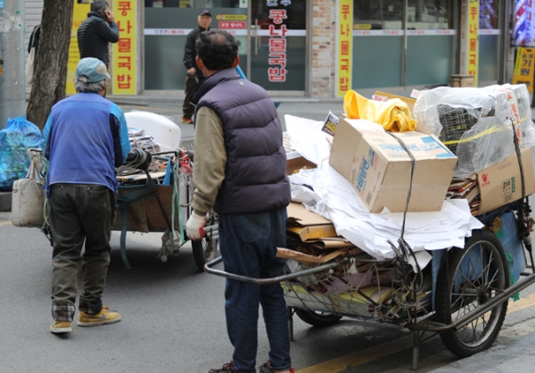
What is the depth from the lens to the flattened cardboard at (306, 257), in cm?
741.2
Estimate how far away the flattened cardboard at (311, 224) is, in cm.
775.9
